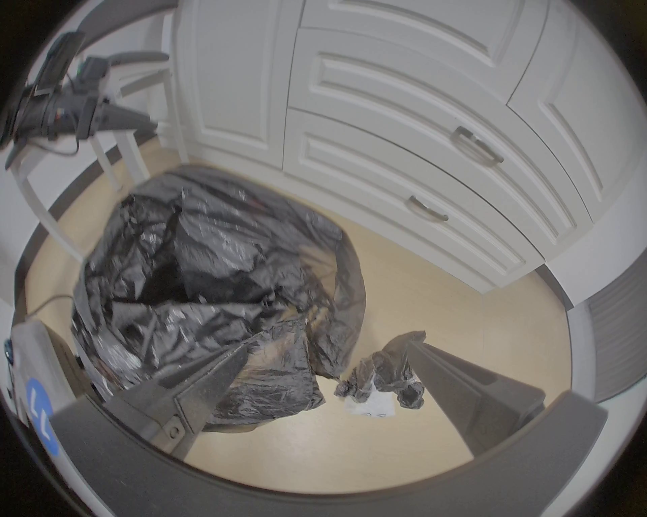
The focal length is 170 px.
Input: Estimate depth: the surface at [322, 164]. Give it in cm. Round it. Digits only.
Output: 41
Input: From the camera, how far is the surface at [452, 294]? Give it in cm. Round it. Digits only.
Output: 47
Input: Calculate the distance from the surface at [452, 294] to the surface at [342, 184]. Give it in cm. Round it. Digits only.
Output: 47
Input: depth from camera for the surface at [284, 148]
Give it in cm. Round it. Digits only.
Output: 41
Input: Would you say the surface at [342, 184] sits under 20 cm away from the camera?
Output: Nope.
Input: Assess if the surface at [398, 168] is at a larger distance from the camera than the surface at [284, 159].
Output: Nope.
